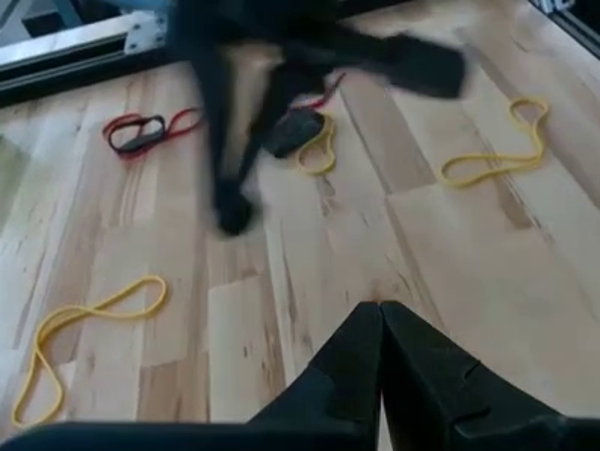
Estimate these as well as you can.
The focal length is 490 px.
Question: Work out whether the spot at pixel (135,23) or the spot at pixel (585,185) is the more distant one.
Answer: the spot at pixel (135,23)

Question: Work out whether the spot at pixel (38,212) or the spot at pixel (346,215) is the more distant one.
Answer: the spot at pixel (38,212)

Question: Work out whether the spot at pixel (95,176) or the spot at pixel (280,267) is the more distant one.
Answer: the spot at pixel (95,176)

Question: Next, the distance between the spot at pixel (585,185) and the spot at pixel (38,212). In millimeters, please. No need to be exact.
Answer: 436 millimetres

